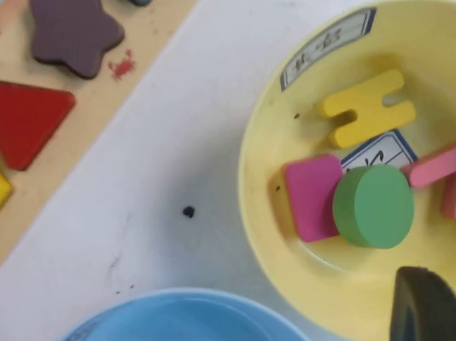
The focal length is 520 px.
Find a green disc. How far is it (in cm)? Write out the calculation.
Pixel: (372, 209)
Edge pixels: (333, 206), (413, 206)
Apparent size = 413 - 333 = 80 px
Actual size ~ 3.3 cm
Depth = focal length * actual size / apparent size = 520 * 3.3 / 80 = 21.4 cm
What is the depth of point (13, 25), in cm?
21.4
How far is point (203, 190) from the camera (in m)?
0.229
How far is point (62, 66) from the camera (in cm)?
21.6
